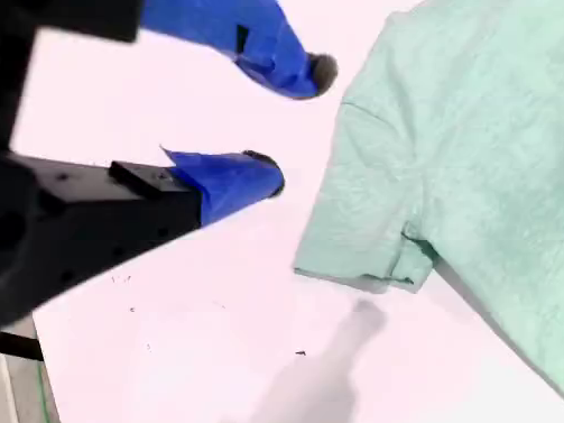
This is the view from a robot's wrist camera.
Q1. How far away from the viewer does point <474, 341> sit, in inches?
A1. 6.8 in

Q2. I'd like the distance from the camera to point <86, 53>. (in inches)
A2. 18.0 in

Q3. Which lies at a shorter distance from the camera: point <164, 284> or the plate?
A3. I don't see a plate.

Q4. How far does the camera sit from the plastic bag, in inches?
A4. I can't tell, because I don't see any plastic bag.

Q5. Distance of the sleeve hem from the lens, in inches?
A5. 8.3 in

